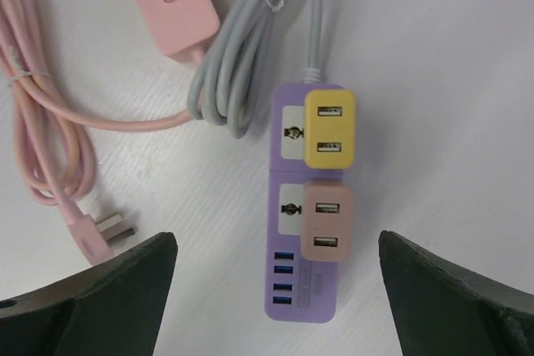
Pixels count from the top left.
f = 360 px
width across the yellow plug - 2.5 cm
